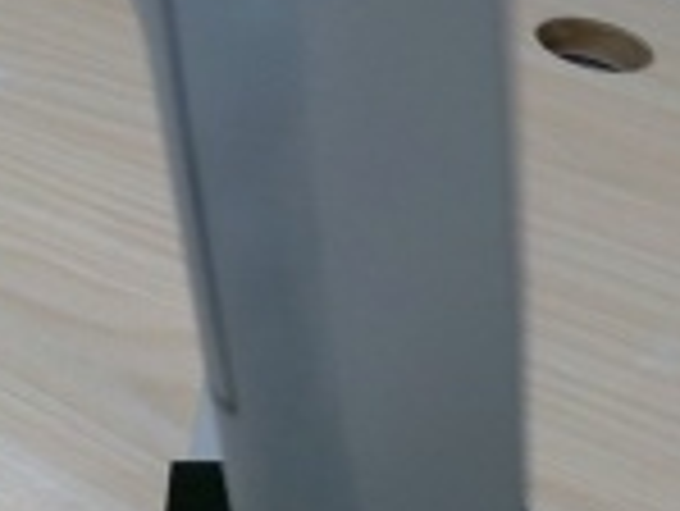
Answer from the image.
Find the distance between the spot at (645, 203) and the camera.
342 mm

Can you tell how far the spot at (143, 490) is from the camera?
217 mm

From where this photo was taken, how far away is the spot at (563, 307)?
291 mm

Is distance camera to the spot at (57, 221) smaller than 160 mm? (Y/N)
N

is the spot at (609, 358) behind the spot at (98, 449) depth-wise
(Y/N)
Y

